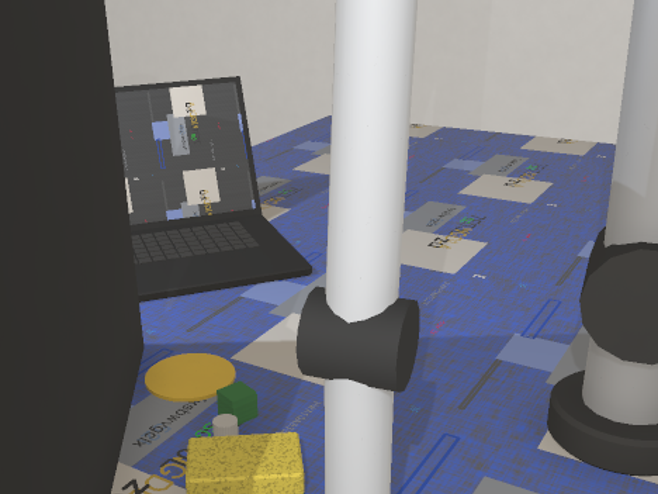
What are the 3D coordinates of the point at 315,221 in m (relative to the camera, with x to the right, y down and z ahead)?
(-0.022, -0.038, 1.264)

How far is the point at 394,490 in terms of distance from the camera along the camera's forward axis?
651mm

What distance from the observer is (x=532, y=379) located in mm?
818

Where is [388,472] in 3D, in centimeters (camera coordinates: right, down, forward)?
(3.9, 14.6, 52.0)

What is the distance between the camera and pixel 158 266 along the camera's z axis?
106.7 centimetres

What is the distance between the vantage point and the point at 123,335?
29.36 inches

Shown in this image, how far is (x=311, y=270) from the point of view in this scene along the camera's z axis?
1066mm

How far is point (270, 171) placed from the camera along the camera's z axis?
1533 millimetres

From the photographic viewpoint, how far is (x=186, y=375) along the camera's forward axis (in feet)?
2.677

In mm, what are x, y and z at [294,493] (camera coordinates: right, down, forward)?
(-27, 196, 632)

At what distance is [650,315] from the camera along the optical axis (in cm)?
62.9

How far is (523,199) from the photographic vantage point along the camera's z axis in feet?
4.451
